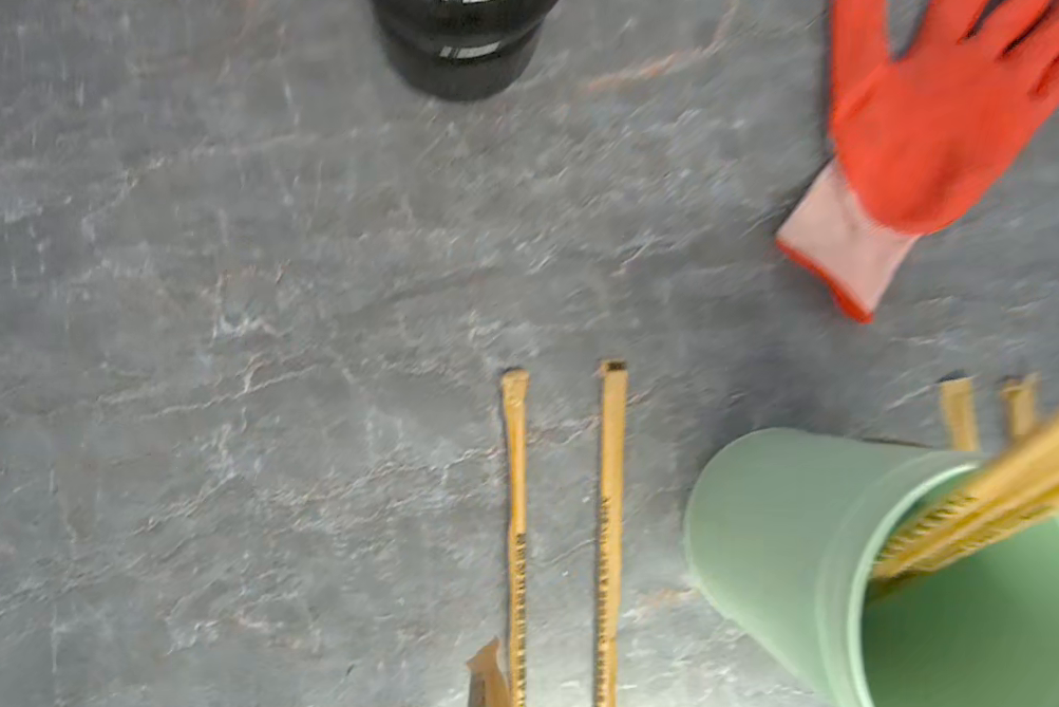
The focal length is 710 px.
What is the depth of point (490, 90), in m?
0.377
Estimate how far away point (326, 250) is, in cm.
38.5
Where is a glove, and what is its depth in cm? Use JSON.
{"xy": [934, 116], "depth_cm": 38.9}
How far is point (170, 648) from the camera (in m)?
0.382
